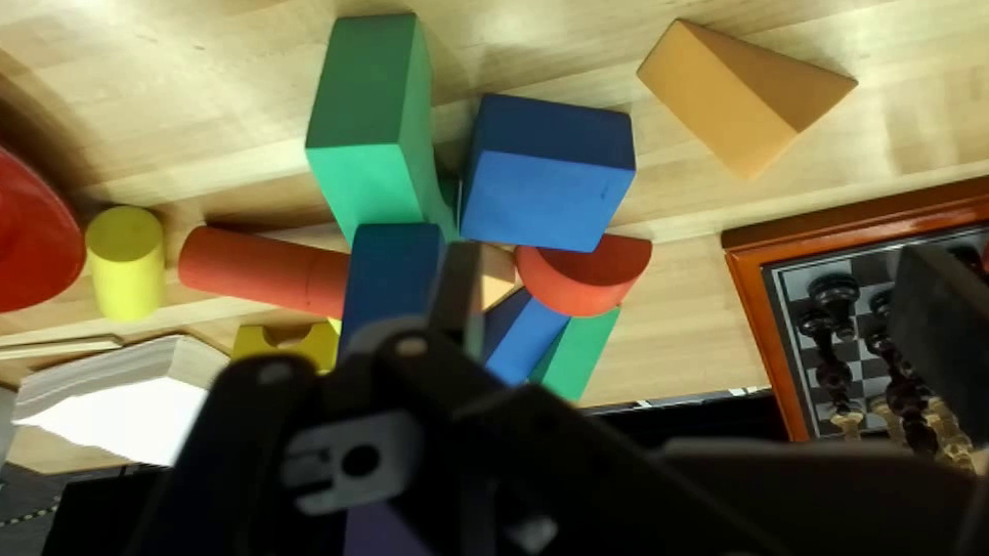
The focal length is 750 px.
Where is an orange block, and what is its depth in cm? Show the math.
Position in the image: (739, 91)
Endpoints: (689, 22), (799, 132)
Size in the image = √((799 - 689)² + (132 - 22)²) = 156 px
True size ≈ 6.7 cm
Depth = focal length · true size / size in the image = 750 · 6.7 / 156 = 32.2 cm
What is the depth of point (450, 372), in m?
0.11
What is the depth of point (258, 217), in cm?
44.0
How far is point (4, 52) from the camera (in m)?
0.34
